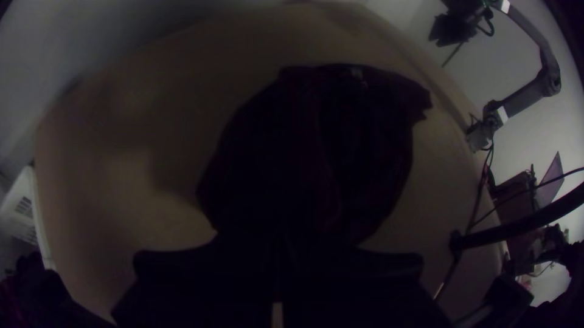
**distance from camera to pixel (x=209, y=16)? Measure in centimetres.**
approximately 44.1 cm

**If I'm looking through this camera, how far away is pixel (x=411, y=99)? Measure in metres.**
approximately 0.373 m

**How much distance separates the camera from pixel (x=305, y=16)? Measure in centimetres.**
approximately 49.0 cm

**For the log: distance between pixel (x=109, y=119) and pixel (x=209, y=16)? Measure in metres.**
approximately 0.386 m

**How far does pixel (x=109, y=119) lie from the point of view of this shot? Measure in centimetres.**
approximately 27.4 cm

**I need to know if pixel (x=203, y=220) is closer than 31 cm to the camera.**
yes

